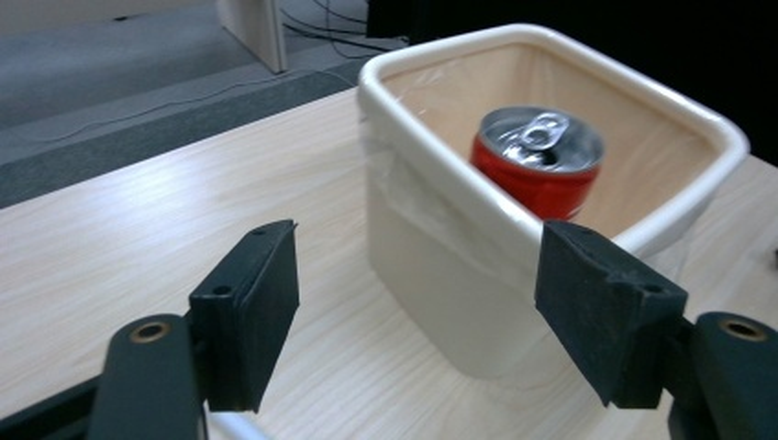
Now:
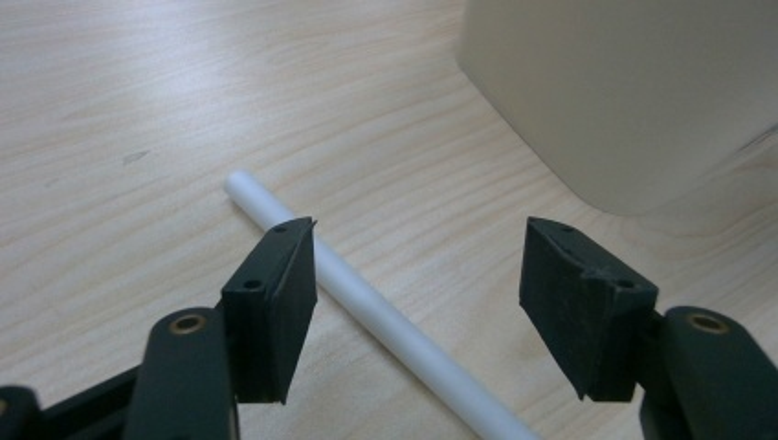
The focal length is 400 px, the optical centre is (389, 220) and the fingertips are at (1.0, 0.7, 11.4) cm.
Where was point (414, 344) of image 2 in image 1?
out of view
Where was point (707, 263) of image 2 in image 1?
[543, 409]
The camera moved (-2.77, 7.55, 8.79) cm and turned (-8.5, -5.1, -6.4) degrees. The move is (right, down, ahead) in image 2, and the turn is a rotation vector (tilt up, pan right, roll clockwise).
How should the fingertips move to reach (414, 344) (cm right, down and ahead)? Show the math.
In image 1: out of view, so can't triangulate
Estimated depth ≈ 13.4 cm
Right of the camera = (x − centre x) × depth ÷ focal length = (414 − 389) × 13.4 ÷ 400 = 0.8 cm
Down from the camera = (y − centre y) × depth ÷ focal length = (344 − 220) × 13.4 ÷ 400 = 4.2 cm
From the fingertips = (right, down, depth) − fingertips = (0.8, 4.2, 13.4) − (1.0, 0.7, 11.4) = (-0.2, 3.5, 2.0) cm
If I closed now, would that point be between the fingertips? no
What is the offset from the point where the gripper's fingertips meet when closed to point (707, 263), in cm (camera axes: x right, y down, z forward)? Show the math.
In image 1: (543, 409)
Lens distortion: small
Without the rotation = (543, 409) rotated by (8.5, 5.1, 6.4) degrees = (556, 363)
Parallax in x = 556 − 707 = -151 px
Pixels from centre = 556 − 389 = 167 px
Depth = (focal length × move right − pixels from centre × move ahead) ÷ parallax = (400 × (-2.77) − 167 × 8.79) ÷ (-151) = (-1108 − 1467.93) ÷ (-151) = -2575.93 ÷ (-151) = 17.1 cm
Right of the camera ≈ 13.8 cm
Down from the camera ≈ 1.8 cm
From the fingertips = (right, down, depth) − fingertips = (13.8, 1.8, 17.1) − (1.0, 0.7, 11.4) = (12.8, 1.1, 5.7) cm
If I closed now, would that point be between the fingertips? no
